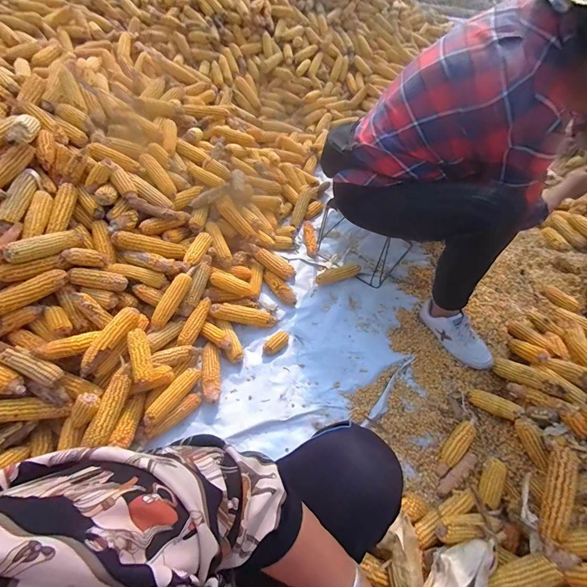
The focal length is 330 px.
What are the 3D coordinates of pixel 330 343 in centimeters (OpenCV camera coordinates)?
(11.9, 16.1, 105.0)

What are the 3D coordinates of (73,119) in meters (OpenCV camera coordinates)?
(-0.701, -0.553, 1.041)

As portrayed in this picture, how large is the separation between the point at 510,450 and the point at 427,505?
255 millimetres

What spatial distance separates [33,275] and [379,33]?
256.6cm

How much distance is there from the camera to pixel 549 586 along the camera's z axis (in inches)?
24.39

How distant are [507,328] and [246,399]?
847 millimetres

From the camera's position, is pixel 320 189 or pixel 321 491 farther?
pixel 320 189

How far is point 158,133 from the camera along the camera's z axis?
3.756ft

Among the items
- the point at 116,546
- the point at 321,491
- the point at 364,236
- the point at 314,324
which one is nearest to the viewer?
the point at 116,546

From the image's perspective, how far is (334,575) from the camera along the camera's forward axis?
0.36m

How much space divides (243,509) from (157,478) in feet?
0.35

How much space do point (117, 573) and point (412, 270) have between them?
1269 millimetres

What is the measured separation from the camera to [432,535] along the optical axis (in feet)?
2.37

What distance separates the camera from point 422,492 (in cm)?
83.2

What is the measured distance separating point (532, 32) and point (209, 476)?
0.98 metres

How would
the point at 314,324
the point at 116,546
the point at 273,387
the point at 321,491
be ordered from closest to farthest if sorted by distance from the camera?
1. the point at 116,546
2. the point at 321,491
3. the point at 273,387
4. the point at 314,324

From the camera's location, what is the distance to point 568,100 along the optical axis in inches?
26.62

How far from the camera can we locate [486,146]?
762 millimetres

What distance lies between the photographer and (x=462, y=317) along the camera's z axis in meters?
0.96

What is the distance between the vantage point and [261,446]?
2.824 ft

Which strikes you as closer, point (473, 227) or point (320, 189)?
point (473, 227)

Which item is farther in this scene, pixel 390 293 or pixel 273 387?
pixel 390 293

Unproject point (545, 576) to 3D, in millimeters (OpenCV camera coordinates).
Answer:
(484, 543, 628)
